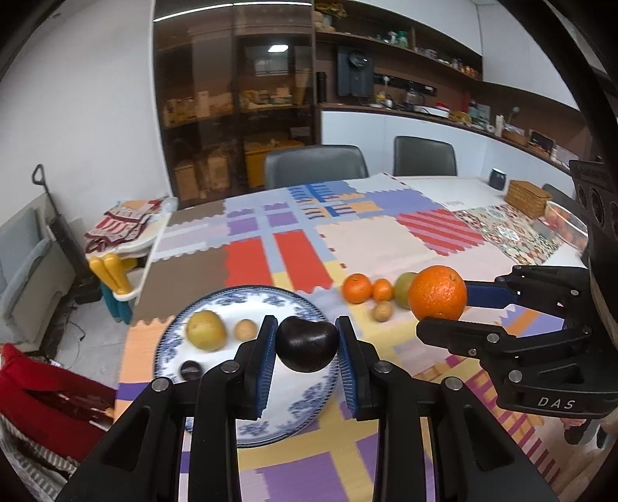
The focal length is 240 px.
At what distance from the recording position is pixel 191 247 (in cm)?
44.6

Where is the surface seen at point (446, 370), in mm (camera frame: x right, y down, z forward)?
(166, 127, 224)

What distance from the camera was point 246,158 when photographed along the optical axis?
1.152 m

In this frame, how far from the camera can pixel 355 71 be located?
46.80 inches

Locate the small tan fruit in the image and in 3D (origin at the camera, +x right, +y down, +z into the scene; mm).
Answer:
(246, 329), at (-69, 77, 259)

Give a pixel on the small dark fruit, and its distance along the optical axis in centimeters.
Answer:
(190, 371), 21.1 centimeters

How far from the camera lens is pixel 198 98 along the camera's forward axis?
936mm

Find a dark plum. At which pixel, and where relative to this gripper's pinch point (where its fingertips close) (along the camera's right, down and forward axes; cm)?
[307,346], offset (0.1, 0.3, -2.8)

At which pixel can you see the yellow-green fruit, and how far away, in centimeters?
[206,330], 23.5 centimeters

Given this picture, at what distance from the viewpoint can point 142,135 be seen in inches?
42.52

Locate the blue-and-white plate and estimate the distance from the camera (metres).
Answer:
(305, 409), 0.194 metres

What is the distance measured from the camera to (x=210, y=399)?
0.198ft

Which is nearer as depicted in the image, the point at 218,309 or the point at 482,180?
the point at 218,309

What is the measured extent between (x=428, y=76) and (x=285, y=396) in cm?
231.5

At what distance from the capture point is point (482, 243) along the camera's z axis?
433mm

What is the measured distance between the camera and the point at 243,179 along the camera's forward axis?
125.3 centimetres

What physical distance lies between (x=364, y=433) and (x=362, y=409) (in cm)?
16.9

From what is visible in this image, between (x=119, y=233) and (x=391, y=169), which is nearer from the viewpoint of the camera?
(x=119, y=233)

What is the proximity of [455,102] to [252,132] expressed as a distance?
1930 millimetres

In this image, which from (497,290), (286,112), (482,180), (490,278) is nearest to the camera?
(497,290)

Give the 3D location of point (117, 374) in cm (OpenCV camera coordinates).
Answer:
(-100.4, 59.4, 85.6)

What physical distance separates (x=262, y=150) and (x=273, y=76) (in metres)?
0.480
